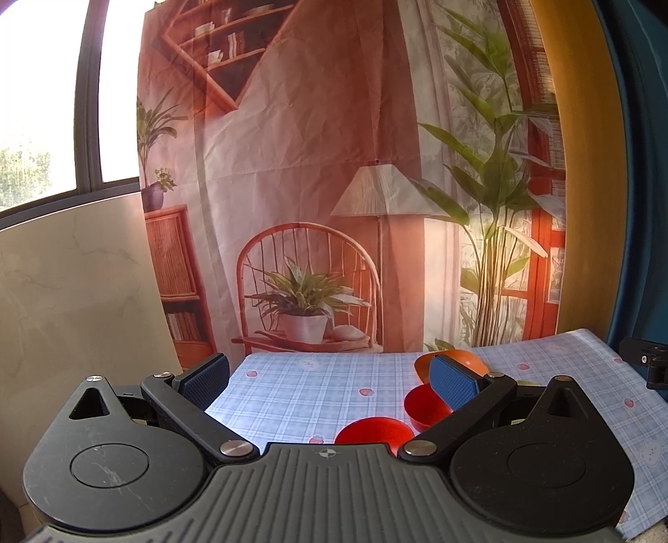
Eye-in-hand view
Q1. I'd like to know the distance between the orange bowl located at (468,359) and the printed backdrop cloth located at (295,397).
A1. 37 cm

